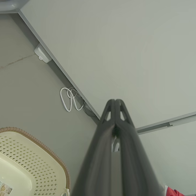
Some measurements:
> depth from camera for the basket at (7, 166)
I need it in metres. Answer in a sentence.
The distance between the lens and the basket at (7, 166) is 0.464 m.
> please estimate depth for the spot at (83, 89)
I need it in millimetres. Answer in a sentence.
In camera coordinates, the spot at (83, 89) has a depth of 836 mm.
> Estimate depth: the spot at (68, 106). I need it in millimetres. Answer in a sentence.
The range from the camera to the spot at (68, 106) is 828 mm.
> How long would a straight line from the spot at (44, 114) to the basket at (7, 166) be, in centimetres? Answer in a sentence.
The straight-line distance between the spot at (44, 114) and the basket at (7, 166) is 25.6 cm.
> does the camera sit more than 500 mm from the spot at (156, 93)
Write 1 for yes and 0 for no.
1
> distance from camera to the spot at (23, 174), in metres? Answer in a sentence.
Seen from the camera, the spot at (23, 174) lies at a depth of 0.492 m.
